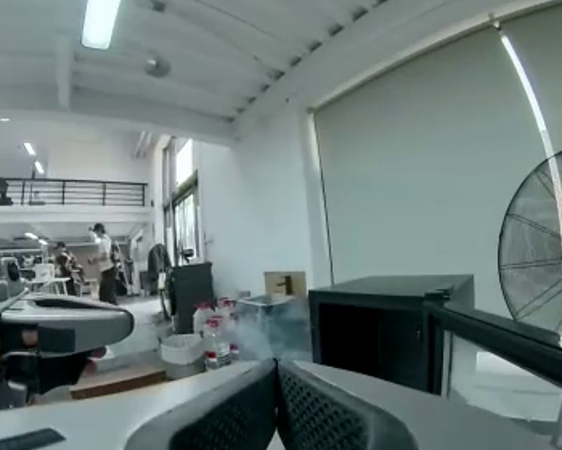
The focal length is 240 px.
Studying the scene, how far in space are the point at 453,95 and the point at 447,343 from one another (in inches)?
68.47

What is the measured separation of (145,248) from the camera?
6.89 meters

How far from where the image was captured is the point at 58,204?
527.2cm

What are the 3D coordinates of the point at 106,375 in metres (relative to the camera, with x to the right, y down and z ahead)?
(-1.540, 1.295, 1.627)

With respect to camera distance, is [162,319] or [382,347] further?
[162,319]

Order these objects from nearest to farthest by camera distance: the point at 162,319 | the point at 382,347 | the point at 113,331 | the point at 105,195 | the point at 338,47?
the point at 113,331 < the point at 382,347 < the point at 338,47 < the point at 162,319 < the point at 105,195

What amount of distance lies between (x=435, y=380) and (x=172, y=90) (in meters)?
2.87

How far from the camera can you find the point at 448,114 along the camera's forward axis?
4.594ft

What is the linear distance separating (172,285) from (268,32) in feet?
8.81

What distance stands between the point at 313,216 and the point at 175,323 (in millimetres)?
2099

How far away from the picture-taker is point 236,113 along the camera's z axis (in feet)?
9.31

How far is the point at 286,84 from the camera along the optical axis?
2211mm

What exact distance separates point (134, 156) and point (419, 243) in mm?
7913

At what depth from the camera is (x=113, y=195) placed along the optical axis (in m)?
6.33

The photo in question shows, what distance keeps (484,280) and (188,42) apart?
2.75 metres

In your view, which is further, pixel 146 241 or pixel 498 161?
pixel 146 241

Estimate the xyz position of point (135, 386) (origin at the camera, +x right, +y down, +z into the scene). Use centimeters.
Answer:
(-125.4, 136.5, 163.7)

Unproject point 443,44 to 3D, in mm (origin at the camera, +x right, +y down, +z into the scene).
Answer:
(1170, -1331, 1354)

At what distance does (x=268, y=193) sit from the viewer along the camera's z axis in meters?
2.53

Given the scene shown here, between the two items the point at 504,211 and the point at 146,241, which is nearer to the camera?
the point at 504,211

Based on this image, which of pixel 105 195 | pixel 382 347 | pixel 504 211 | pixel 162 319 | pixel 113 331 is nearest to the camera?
pixel 113 331

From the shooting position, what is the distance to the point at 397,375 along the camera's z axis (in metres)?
0.73

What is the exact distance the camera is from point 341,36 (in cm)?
171.0
